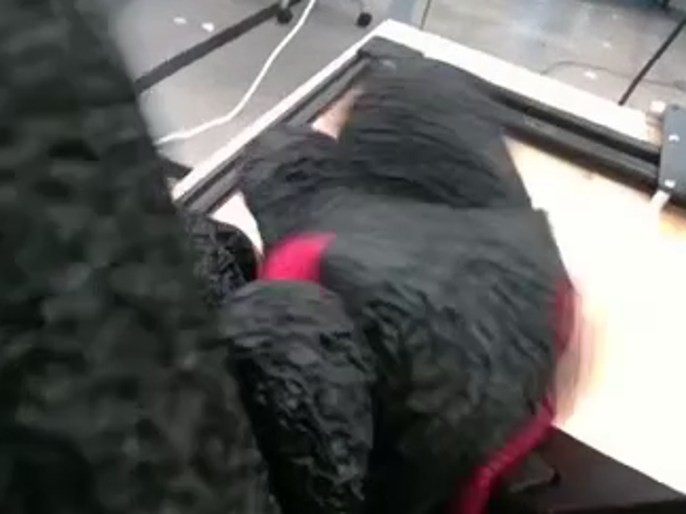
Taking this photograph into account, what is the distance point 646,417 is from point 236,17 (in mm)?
2707

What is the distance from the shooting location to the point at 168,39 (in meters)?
2.57

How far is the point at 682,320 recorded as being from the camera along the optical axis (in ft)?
1.79

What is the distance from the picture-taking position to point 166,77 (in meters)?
2.35

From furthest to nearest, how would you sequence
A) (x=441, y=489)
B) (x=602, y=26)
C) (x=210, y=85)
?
(x=602, y=26)
(x=210, y=85)
(x=441, y=489)

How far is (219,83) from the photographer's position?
238.9cm

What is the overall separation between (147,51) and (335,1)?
3.654 feet

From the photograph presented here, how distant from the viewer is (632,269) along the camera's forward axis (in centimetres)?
58.3

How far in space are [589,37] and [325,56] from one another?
163.0 cm

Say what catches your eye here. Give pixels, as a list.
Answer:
- gloves (424,280)

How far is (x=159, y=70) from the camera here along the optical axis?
238.1 centimetres

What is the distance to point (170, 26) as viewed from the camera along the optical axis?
265.5 centimetres

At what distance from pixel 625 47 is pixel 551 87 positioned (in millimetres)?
3223

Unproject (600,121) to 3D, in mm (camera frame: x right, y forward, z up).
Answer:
(268, 758, 144)

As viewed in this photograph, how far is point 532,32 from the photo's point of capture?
3.52m

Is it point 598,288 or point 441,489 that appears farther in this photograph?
point 598,288

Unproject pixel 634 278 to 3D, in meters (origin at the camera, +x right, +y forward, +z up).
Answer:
(0.227, 0.573, -0.016)

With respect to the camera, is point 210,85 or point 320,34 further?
point 320,34
